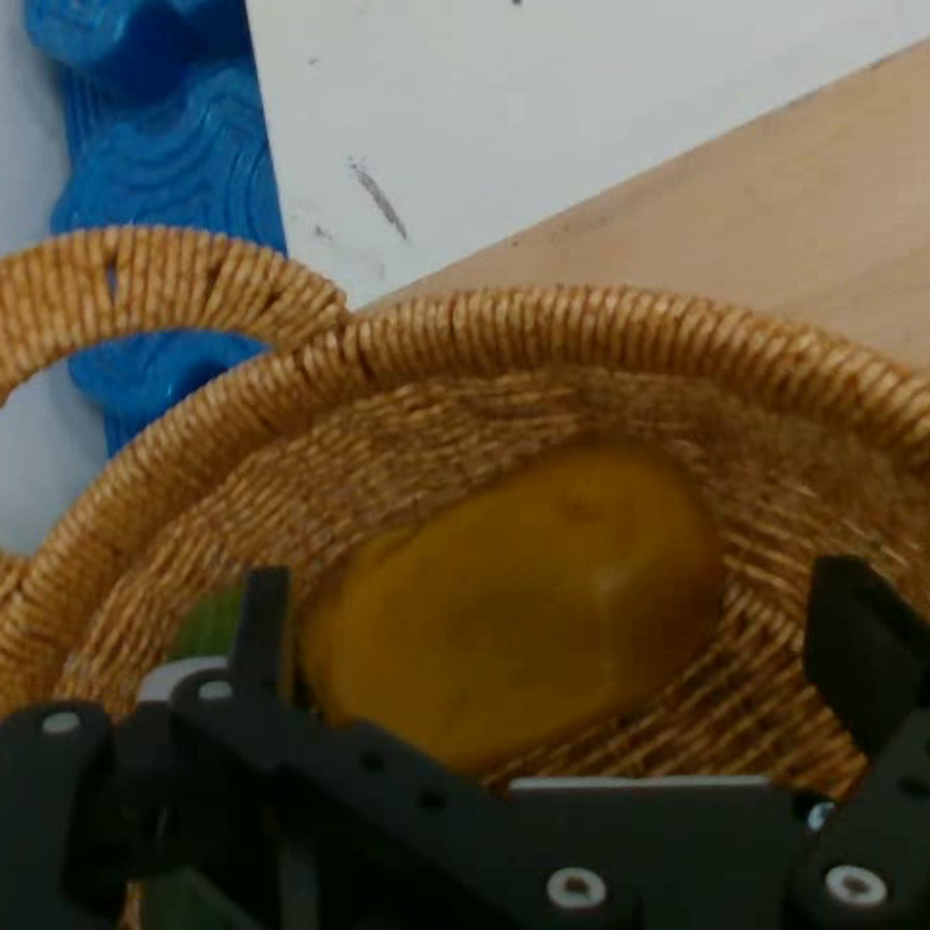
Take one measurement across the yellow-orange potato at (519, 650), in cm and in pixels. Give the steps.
Actual size ~ 5.1 cm
Edges: (449, 506), (564, 741)
Apparent size = sqrt((564 - 449)**2 + (741 - 506)**2) = 262 px
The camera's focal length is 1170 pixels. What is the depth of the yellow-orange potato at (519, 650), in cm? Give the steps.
Distance = focal length * actual size / apparent size = 1170 * 5.1 / 262 = 22.8 cm
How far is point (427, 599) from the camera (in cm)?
23.5
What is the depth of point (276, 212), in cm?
41.3
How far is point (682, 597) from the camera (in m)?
0.222
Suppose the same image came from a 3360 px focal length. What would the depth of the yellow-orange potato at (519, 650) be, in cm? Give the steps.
Distance = focal length * actual size / apparent size = 3360 * 5.1 / 262 = 65.4 cm
